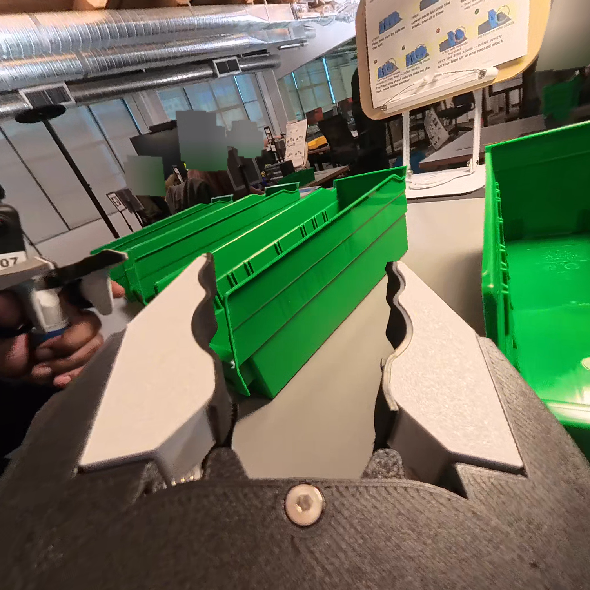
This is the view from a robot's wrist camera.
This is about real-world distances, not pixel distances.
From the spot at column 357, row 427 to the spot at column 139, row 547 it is 17.6 cm.
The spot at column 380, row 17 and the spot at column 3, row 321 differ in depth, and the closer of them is the spot at column 3, row 321.
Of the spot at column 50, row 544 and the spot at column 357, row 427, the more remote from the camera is the spot at column 357, row 427.
